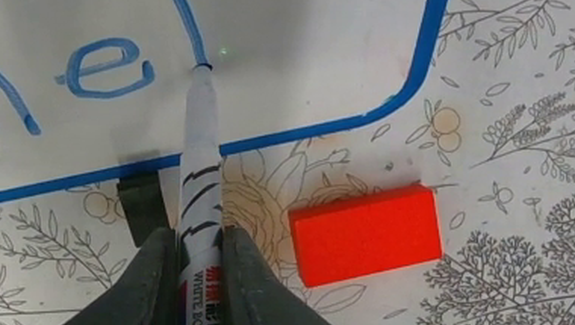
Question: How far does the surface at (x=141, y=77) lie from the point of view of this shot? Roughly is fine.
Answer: 0.17 m or so.

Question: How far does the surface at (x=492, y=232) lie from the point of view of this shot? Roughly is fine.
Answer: 0.26 m or so.

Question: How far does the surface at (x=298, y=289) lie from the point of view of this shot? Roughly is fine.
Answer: 0.25 m or so.

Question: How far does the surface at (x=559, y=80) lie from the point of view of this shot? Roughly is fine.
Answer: 0.25 m or so.

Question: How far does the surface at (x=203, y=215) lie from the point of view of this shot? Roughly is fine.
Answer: 0.14 m or so.

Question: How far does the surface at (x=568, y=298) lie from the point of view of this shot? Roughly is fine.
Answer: 0.27 m or so.

